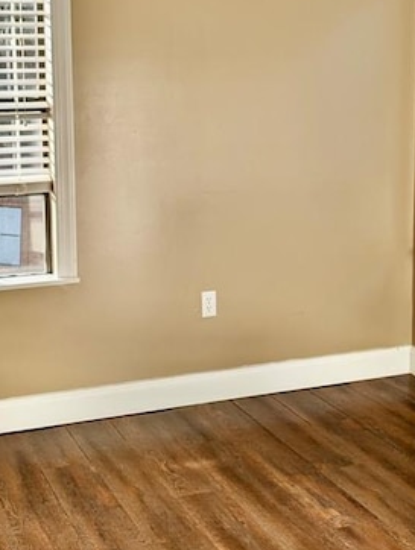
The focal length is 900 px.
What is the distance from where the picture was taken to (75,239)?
3725mm

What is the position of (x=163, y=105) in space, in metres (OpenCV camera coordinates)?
(-0.19, -0.72, 3.78)

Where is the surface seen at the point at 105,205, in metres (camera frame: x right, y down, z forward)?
(-0.43, -0.29, 3.77)

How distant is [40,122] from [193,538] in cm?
172

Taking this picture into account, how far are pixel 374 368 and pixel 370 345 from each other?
11cm

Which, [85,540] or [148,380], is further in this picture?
[148,380]

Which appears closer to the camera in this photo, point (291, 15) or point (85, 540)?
point (85, 540)

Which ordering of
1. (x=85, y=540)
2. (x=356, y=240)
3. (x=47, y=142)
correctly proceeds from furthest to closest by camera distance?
(x=356, y=240) → (x=47, y=142) → (x=85, y=540)

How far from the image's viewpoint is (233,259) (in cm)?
405

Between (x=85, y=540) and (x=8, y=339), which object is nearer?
(x=85, y=540)

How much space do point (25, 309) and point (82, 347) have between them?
1.01 feet

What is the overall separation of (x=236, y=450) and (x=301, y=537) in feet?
2.25

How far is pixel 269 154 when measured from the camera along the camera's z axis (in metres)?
4.02

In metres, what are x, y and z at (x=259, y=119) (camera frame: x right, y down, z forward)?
(0.23, -0.70, 3.97)

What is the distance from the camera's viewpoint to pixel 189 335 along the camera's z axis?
4038 mm

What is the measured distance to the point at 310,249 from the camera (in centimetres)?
420

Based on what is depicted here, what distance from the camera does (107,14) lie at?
11.8ft

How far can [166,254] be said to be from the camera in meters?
3.92

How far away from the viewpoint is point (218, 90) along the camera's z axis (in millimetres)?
3864

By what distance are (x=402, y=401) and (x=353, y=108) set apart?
1357 mm

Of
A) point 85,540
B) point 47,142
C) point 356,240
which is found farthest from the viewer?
point 356,240

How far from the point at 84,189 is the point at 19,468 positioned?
44.6 inches

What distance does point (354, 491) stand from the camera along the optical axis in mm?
3325
